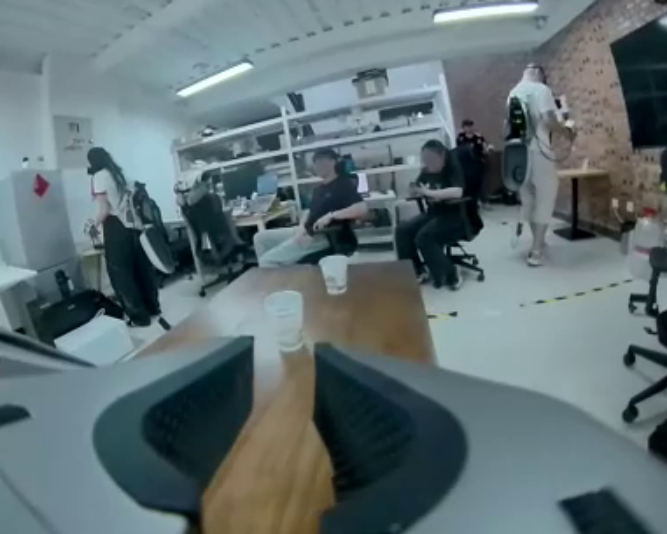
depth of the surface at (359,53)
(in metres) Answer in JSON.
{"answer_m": 2.828}
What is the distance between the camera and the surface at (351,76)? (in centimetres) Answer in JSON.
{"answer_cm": 320.7}
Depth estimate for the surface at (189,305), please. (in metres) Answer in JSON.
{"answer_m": 2.332}
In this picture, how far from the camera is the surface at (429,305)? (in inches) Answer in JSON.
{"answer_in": 79.3}
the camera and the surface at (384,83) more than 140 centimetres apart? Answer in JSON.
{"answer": true}
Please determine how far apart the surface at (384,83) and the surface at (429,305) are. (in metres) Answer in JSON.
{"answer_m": 2.479}
